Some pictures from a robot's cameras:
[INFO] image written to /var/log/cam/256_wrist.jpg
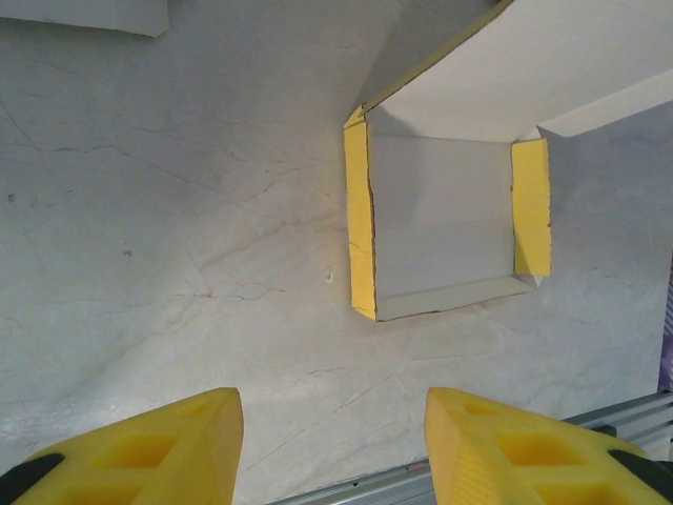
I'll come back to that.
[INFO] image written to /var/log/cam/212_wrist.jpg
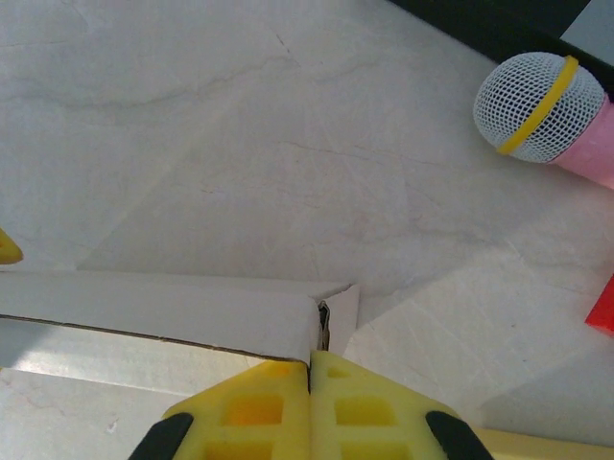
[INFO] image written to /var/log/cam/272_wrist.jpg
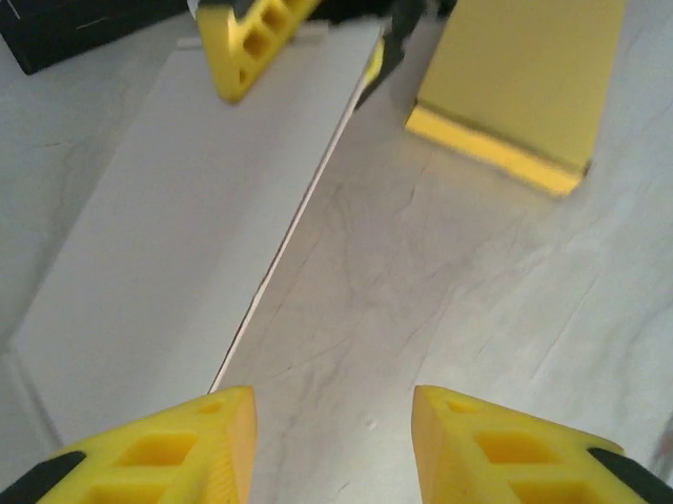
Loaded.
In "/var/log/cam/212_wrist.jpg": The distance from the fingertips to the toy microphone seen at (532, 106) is 16 centimeters.
